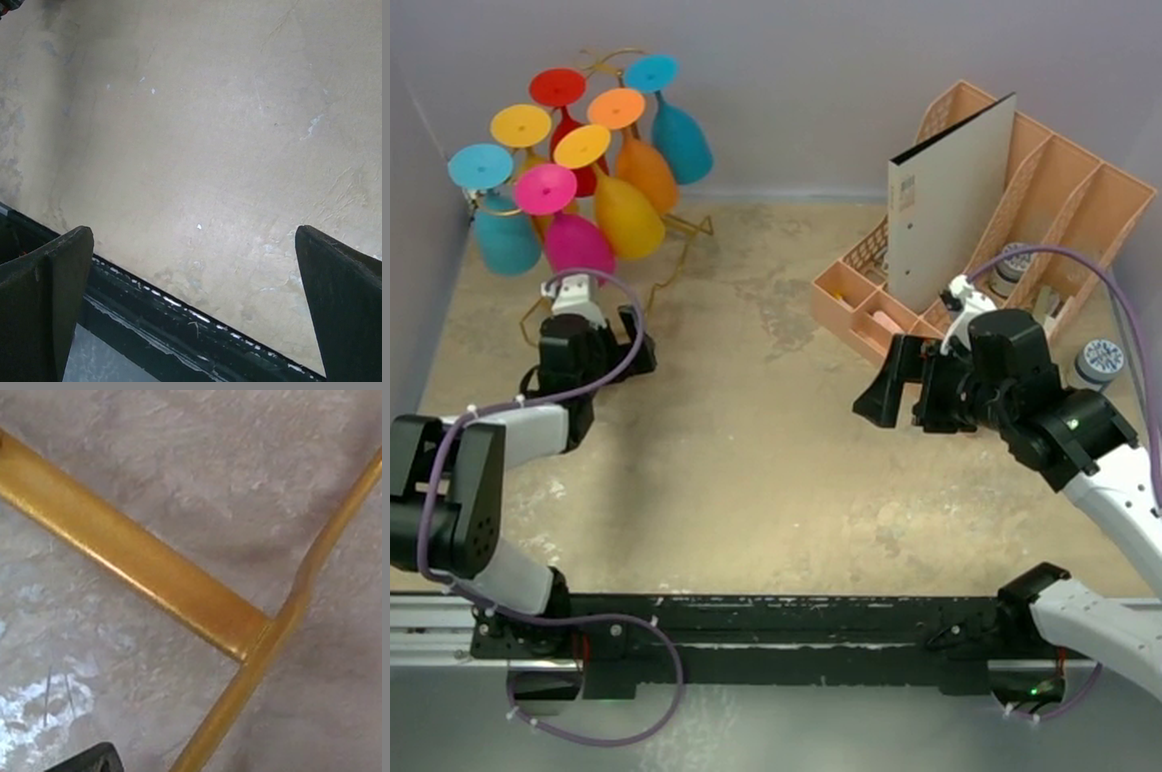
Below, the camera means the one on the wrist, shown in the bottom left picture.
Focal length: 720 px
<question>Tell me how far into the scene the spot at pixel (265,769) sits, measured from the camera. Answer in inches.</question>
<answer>7.5 in</answer>
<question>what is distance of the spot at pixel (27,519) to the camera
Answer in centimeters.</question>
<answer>20.9 cm</answer>
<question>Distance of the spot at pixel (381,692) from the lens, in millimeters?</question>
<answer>199 mm</answer>
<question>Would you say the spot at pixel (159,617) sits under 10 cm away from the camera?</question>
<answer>No</answer>
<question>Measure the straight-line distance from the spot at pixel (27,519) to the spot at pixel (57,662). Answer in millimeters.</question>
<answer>39 mm</answer>
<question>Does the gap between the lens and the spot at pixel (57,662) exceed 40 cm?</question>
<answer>No</answer>
